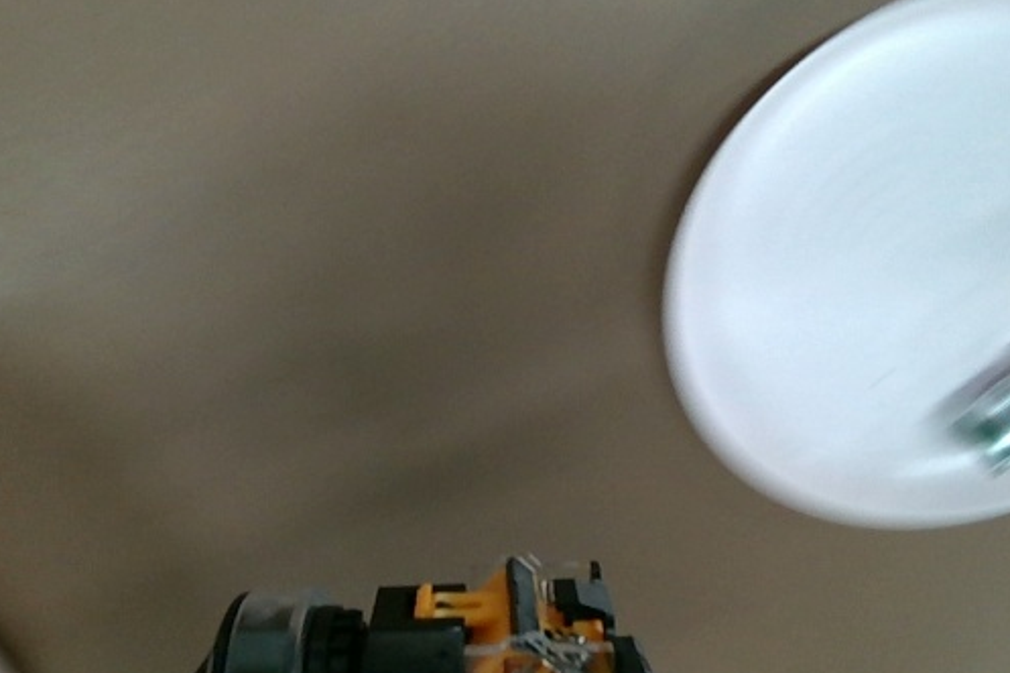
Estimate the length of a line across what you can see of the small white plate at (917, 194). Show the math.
Actual size ≈ 18.8 cm
Edges: (894, 3), (894, 525)
Size in the image = 525 − 3 = 522 px
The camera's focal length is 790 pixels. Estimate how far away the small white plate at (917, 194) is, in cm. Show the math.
Distance from the camera = focal length × actual size / size in the image = 790 × 18.8 / 522 = 28.5 cm
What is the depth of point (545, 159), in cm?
27.4
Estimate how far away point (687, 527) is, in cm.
33.4
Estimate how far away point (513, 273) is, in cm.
29.3
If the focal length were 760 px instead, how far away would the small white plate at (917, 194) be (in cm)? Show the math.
Distance from the camera = focal length × actual size / size in the image = 760 × 18.8 / 522 = 27.4 cm
